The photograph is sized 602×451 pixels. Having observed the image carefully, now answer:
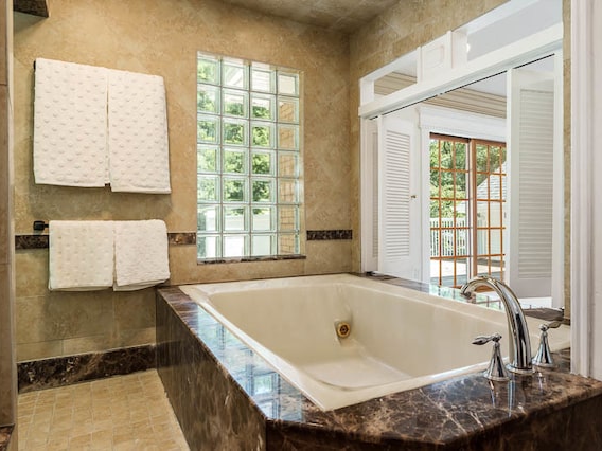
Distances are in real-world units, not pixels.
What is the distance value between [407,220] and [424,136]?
43.8 inches

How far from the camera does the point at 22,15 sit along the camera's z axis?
2.27 meters

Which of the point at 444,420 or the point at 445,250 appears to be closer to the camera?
the point at 444,420

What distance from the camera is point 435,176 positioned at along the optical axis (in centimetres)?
469

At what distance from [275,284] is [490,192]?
364 cm

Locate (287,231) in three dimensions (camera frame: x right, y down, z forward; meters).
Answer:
(-0.10, 0.04, 3.09)

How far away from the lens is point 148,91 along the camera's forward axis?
2.47m

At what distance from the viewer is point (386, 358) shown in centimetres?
230

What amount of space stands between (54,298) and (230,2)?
2.15m

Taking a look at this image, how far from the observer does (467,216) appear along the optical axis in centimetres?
493

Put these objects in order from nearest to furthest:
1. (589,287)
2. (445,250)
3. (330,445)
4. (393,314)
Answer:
(330,445), (589,287), (393,314), (445,250)

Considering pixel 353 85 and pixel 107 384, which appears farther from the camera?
pixel 353 85

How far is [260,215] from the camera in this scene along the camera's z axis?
2.98 m

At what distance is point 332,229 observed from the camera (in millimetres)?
3163

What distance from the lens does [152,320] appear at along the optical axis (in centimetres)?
257

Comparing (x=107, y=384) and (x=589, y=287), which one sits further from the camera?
(x=107, y=384)

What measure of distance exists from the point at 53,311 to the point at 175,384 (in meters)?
0.96

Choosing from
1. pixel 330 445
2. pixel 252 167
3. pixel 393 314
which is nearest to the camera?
pixel 330 445

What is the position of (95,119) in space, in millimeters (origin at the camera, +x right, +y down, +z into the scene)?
(-1151, -599, 2345)

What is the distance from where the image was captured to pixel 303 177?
9.98 feet

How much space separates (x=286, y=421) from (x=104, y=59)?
7.79 feet

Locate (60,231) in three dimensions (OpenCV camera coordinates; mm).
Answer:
(-1294, 32, 2258)

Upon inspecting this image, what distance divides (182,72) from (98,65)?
480mm
